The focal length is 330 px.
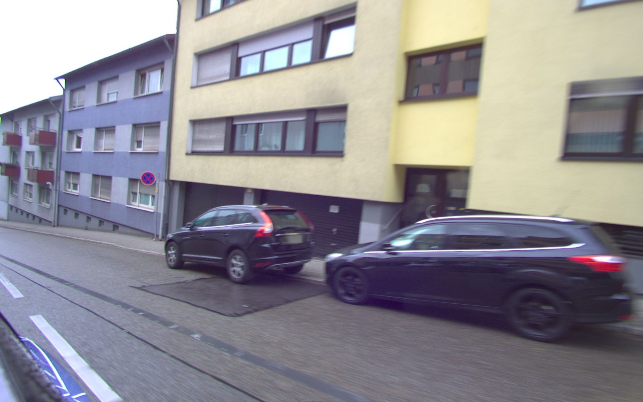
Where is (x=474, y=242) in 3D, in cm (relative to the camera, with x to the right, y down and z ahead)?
(210, 55, 445)

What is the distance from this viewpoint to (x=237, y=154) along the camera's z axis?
1214cm

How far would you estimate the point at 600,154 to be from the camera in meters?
5.97

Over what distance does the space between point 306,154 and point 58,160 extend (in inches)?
918

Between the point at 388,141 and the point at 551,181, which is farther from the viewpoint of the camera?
the point at 388,141

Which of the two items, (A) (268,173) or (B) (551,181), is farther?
(A) (268,173)

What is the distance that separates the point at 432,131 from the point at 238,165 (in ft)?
22.5

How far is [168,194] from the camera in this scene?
15088mm

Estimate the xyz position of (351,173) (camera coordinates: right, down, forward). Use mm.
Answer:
(953, -720, 9162)

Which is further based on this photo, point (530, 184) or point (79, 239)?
point (79, 239)

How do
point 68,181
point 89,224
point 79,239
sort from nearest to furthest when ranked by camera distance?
1. point 79,239
2. point 89,224
3. point 68,181

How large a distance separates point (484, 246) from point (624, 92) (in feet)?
15.8

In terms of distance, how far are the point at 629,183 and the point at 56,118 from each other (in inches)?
1259

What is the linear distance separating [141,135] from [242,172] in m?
8.62

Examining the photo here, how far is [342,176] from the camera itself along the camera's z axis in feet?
30.6

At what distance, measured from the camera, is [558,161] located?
6.34 metres

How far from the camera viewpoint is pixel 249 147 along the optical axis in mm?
12644

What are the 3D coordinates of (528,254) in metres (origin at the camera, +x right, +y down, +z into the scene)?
(2.61, 0.65, 4.10)

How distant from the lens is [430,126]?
8.23 m

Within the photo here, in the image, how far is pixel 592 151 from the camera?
6219mm

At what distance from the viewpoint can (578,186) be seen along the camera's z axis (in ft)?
20.2

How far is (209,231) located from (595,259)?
687 cm

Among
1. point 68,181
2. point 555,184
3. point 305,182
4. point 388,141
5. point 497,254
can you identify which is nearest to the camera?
point 497,254
